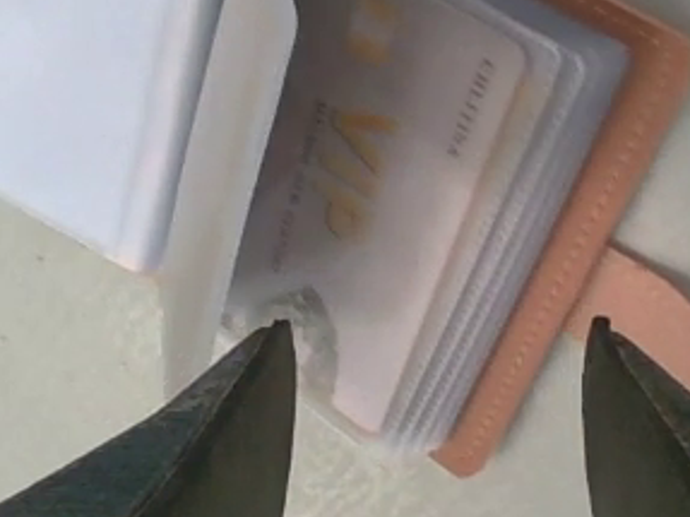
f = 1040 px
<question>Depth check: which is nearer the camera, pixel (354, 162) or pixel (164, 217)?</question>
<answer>Pixel (354, 162)</answer>
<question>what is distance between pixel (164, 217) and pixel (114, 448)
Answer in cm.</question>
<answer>12.6cm</answer>
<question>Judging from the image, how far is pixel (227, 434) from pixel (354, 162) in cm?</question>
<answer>8.8cm</answer>
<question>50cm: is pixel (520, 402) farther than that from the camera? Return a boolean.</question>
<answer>False</answer>
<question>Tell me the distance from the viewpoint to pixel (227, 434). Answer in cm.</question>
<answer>10.5cm</answer>
